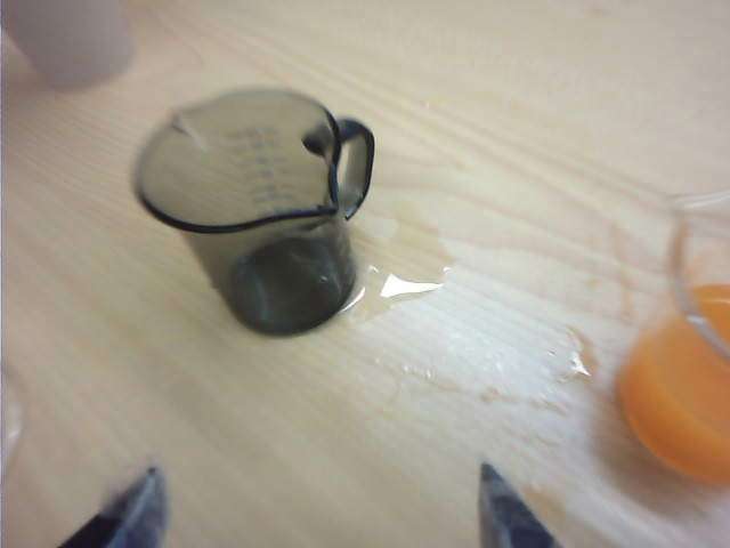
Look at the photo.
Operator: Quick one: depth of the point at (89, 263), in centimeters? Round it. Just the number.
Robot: 21
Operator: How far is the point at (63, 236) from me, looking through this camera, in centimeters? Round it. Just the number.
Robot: 22
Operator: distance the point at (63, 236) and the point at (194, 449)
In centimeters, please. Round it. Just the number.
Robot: 12
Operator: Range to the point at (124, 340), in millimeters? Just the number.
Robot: 190
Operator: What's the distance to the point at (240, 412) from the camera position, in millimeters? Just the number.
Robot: 170
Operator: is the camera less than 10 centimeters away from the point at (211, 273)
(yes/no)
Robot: No.
